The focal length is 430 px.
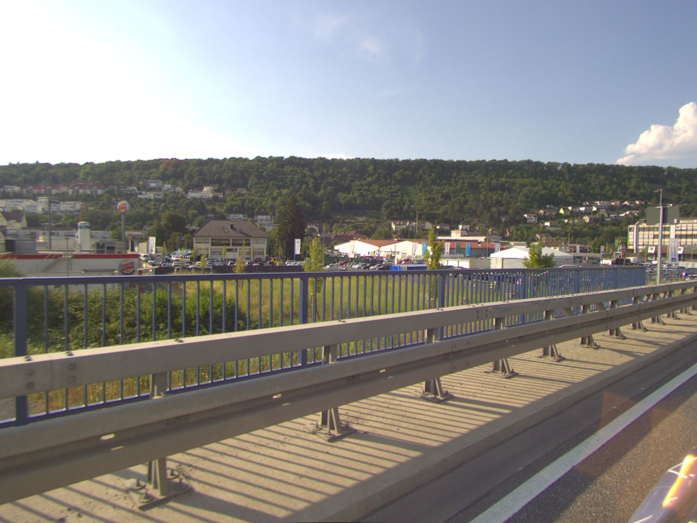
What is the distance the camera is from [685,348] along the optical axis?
746 centimetres

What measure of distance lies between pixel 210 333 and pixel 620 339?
18622mm

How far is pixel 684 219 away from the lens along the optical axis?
1421cm

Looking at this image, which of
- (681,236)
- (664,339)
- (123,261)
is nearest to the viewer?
(664,339)

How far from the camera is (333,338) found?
73.1 ft

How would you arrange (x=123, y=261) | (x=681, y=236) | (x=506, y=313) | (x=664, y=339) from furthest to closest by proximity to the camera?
(x=681, y=236), (x=123, y=261), (x=664, y=339), (x=506, y=313)

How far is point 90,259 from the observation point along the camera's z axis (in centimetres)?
4680

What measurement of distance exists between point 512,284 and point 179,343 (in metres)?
17.9

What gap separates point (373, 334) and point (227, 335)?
8.29 m

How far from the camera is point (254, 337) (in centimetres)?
2202

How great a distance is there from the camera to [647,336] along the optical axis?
8.00 meters

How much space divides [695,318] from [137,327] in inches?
907

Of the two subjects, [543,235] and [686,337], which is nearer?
[686,337]

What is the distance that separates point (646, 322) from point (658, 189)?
40.4 m

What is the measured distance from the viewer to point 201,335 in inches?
870

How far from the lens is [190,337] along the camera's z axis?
22177mm

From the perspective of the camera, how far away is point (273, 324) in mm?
22464

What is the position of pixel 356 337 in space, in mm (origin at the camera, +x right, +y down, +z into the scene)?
(352, 3197, 18969)

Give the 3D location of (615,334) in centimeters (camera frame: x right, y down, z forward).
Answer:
(475, 126, 789)

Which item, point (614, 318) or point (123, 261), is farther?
point (123, 261)

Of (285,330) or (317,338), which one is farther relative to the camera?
(317,338)

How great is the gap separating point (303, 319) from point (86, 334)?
11790 millimetres

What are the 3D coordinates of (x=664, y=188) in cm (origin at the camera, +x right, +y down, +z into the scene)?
(2940, -658, 4129)
